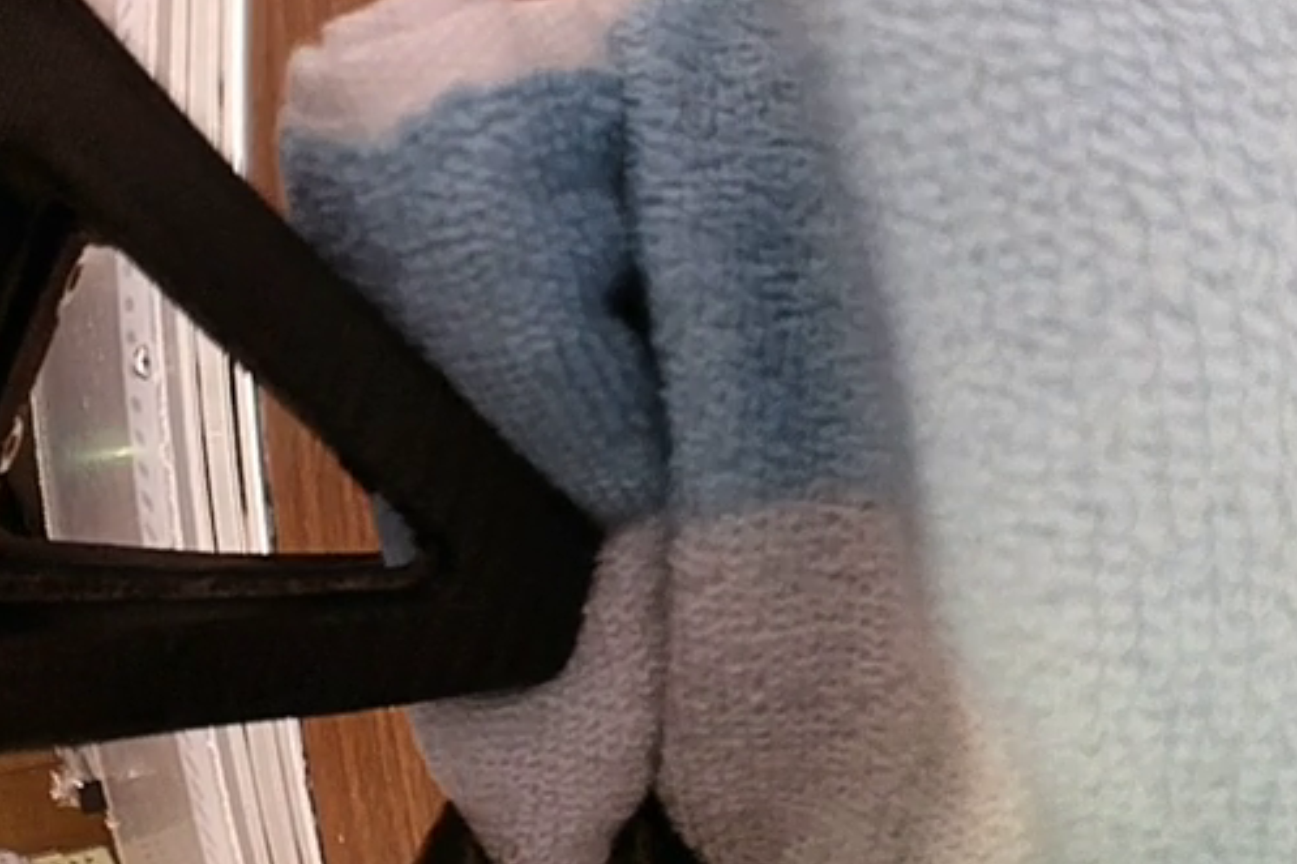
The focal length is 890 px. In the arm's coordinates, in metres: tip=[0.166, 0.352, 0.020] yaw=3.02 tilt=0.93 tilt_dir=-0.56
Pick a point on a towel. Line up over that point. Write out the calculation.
Towel: pixel (979, 157)
Where the gripper would land: (627, 777)
Gap right in the picture ≈ 0.046 m
Gap up in the picture ≈ 0.068 m
Picture right, in the arm's axes = (cos(yaw), sin(yaw)) = (cos(3.02), sin(3.02)) = (-0.993, 0.121)
Picture up, in the arm's axes = (-sin(yaw), cos(yaw)) = (-0.121, -0.993)
Move = gap right × picture right + gap up × picture up = 0.046 × (-0.993, 0.121) + 0.068 × (-0.121, -0.993) = (-0.054, -0.062) m
Target = tip + move = (0.166, 0.352) + (-0.054, -0.062) = (0.112, 0.290) m
Length of the move = √((-0.054)² + (-0.062)²) = 0.082 m
Lined up to begin with (within 0.02 m)? 0.082 ≥ 0.02, so no
